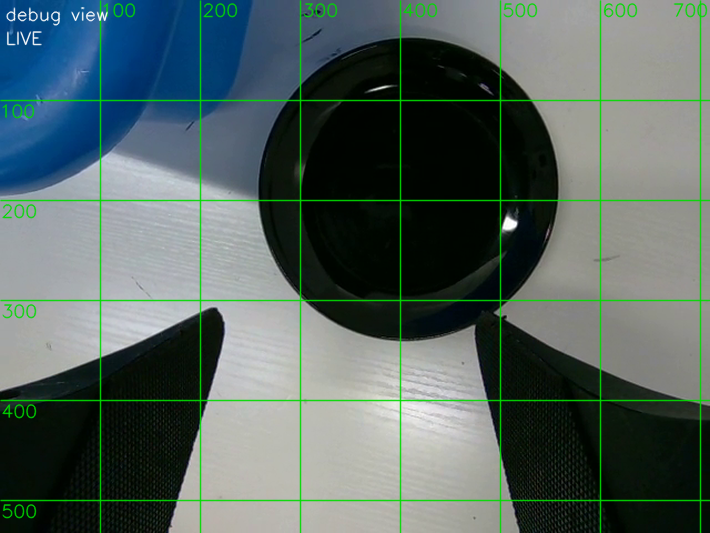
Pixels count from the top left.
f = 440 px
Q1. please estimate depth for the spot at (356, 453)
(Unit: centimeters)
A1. 26.5 centimeters from the camera.

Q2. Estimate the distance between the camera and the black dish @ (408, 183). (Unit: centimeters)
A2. Looks like 22.7 centimeters.

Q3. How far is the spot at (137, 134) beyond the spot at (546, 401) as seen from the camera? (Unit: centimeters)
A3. Looks like 14.5 centimeters.

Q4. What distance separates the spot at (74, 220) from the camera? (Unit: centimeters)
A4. Depth: 24.7 centimeters.

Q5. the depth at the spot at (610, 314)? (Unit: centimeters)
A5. 24.2 centimeters from the camera.

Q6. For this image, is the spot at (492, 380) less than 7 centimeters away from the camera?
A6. no

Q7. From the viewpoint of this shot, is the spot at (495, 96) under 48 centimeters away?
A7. yes

